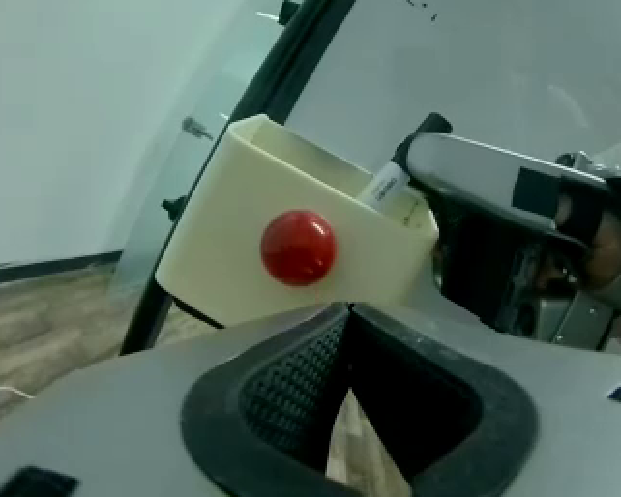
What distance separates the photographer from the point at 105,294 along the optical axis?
174.1 centimetres

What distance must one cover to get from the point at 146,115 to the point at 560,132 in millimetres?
1869

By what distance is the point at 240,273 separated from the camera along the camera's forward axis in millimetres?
141

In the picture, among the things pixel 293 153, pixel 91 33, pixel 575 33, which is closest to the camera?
pixel 293 153

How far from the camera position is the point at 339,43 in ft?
0.70

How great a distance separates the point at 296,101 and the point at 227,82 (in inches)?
76.47

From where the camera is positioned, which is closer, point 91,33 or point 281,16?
point 281,16

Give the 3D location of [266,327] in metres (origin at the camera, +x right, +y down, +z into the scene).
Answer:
(-0.015, 0.027, 0.100)

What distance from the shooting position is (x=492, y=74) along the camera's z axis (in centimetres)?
21.9

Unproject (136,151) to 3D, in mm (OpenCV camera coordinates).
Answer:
(-1073, -528, 1594)

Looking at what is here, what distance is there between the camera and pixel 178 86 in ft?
5.07

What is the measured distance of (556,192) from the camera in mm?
104

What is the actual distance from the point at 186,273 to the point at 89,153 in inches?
65.32

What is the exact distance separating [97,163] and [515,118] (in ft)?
5.96

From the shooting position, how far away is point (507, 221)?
0.12 m

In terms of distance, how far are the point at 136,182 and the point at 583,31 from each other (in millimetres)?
2150

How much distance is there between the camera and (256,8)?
1612 mm

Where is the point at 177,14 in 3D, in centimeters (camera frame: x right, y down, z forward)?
(-76.5, -118.1, 116.8)

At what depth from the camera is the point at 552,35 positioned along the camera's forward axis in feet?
0.69

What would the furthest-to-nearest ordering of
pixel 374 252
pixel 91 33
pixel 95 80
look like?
pixel 95 80 > pixel 91 33 > pixel 374 252

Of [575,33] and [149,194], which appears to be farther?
[149,194]

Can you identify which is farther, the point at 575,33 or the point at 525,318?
the point at 575,33

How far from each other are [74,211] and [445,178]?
1.90 meters
